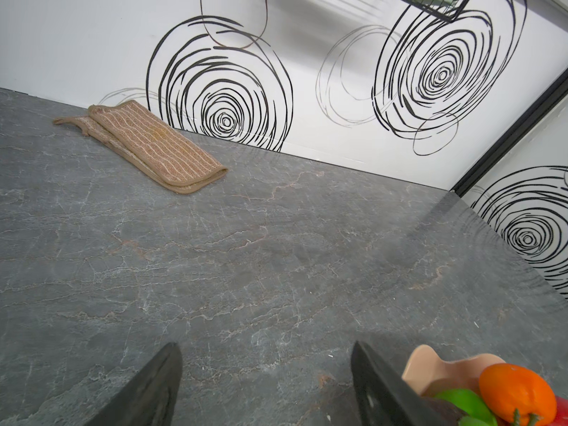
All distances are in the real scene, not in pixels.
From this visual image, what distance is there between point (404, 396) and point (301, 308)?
0.770ft

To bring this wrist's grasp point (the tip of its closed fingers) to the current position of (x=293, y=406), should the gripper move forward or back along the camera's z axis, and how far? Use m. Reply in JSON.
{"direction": "forward", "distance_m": 0.126}

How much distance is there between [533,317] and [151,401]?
63.9 centimetres

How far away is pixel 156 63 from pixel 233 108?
6.52 inches

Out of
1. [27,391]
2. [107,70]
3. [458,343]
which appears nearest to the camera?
[27,391]

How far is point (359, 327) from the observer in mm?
306

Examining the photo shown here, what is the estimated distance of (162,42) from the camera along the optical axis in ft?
1.415

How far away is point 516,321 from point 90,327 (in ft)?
2.038

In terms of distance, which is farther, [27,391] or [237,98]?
[237,98]

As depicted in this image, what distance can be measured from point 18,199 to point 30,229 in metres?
0.051

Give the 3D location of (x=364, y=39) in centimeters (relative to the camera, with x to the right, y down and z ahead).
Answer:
(16.2, -33.0, 50.3)

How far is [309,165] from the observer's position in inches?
22.57

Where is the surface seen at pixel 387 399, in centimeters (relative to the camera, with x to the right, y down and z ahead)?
(2.9, 4.9, 6.9)

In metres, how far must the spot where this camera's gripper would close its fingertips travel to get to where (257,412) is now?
0.159

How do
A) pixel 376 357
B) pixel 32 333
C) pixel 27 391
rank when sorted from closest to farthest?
pixel 376 357, pixel 27 391, pixel 32 333

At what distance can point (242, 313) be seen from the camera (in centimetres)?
26.1

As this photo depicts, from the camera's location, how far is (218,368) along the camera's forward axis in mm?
216

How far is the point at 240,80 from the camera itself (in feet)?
1.642

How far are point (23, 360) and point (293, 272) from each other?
26.8 cm

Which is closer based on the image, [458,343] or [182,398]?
[182,398]

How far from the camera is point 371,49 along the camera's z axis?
518 mm

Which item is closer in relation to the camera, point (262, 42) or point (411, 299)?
point (411, 299)

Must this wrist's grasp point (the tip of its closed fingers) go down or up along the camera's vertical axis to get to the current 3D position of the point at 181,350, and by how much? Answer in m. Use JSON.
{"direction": "down", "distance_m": 0.068}

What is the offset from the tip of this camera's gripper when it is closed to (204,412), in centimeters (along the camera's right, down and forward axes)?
(-5.9, 10.3, 9.8)

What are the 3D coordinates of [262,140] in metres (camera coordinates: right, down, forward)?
(-0.054, -0.166, 0.587)

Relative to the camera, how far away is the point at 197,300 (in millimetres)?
252

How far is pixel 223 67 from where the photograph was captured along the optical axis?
1.574 ft
